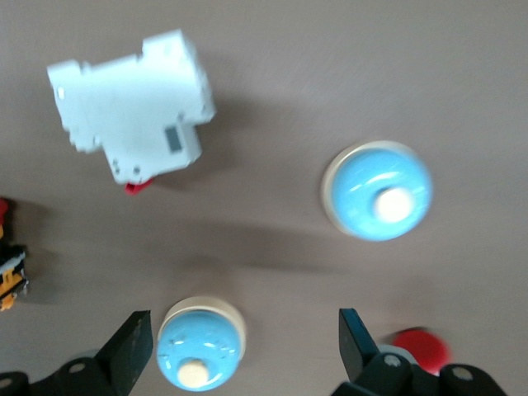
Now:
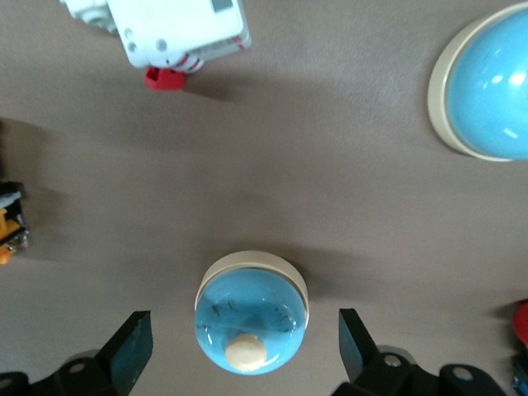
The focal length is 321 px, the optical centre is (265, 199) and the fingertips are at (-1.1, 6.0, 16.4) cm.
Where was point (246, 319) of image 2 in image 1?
[194, 349]
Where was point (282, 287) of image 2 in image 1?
[221, 324]
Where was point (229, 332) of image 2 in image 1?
[182, 359]
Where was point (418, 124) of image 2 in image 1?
[316, 207]
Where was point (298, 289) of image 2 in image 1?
[235, 325]
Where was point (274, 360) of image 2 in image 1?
[214, 380]
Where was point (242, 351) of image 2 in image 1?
[190, 374]
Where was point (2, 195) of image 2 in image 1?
[12, 256]
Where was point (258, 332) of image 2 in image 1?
[203, 358]
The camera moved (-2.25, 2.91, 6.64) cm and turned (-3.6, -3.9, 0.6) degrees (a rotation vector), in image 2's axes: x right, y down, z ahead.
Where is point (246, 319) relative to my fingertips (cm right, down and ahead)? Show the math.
Same point in image 1: (194, 349)
Lens distortion: small, but there's too little parallax to triangulate reliably
Depth ~ 15.1 cm
Right of the camera = (x - centre x) * depth / focal length = (246 - 265) * 15.1 / 321 = -0.9 cm
Down from the camera = (y - centre y) * depth / focal length = (319 - 199) * 15.1 / 321 = 5.6 cm
From the fingertips = (right, down, depth) - fingertips = (-0.9, 5.6, 15.1) - (-1.1, 6.0, 16.4) = (0.2, -0.4, -1.3) cm
Would closing now pinch that exact spot? yes
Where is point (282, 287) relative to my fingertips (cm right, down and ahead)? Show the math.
Same point in image 1: (221, 324)
Lens distortion: small
With the camera's turn undone = (221, 324) rotated by (3.6, 3.9, -0.6) degrees = (245, 301)
Disparity in x = 245 - 282 = -37 px
Pixels from centre = 245 - 265 = -20 px
Depth = (focal length * move right - pixels from centre * move ahead) / disparity = (321 * (-2.25) - (-20) * 6.64) / (-37) = (-722.25 - (-132.8)) / (-37) = -589.45 / (-37) = 15.9 cm
Right of the camera = (x - centre x) * depth / focal length = (282 - 265) * 15.9 / 321 = 0.8 cm
Down from the camera = (y - centre y) * depth / focal length = (287 - 199) * 15.9 / 321 = 4.4 cm
From the fingertips = (right, down, depth) - fingertips = (0.8, 4.4, 15.9) - (-1.1, 6.0, 16.4) = (1.9, -1.6, -0.5) cm
Would closing now pinch that exact spot? maybe
